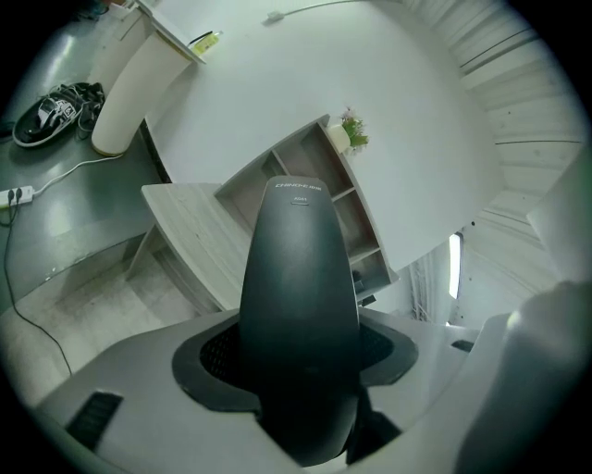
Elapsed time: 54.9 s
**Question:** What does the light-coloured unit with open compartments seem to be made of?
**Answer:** Wood or wood-effect board

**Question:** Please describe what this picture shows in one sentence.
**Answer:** A tilted fisheye view shows a dark gripper in front of a pale wooden unit with open compartments, with a potted plant, a white wall, and some cables on the left.

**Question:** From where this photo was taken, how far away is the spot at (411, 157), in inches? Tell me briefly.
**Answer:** About 23.0 inches.

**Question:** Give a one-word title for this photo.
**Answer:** Shelving

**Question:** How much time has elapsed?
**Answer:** 54.9 s

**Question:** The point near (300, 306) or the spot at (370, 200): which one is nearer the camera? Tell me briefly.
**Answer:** That's the point near (300, 306).

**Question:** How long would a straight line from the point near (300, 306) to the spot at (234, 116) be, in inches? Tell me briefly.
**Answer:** Best guess: 37.3 inches.

